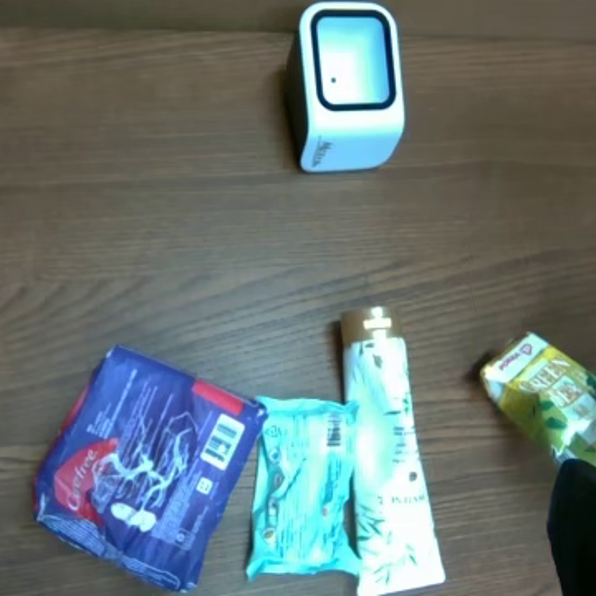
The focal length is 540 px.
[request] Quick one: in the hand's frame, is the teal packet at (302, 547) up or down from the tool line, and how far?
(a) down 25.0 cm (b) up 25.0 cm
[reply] a
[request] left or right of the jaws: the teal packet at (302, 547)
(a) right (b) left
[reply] a
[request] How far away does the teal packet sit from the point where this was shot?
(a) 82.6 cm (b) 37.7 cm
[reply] b
